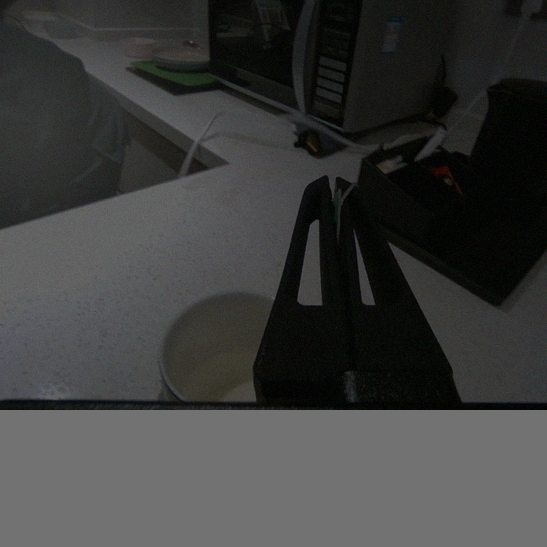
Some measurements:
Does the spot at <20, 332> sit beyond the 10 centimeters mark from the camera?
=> Yes.
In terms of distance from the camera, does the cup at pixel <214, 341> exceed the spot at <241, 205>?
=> No.
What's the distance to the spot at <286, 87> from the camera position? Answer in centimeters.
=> 77.9 centimeters.
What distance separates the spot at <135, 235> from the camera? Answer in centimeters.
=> 45.3 centimeters.
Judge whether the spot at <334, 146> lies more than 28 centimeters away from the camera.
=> Yes.
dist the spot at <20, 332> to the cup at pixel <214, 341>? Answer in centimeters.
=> 19.3 centimeters.
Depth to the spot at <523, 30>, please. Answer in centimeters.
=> 71.6 centimeters.
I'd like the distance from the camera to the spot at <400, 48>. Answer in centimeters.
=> 70.5 centimeters.
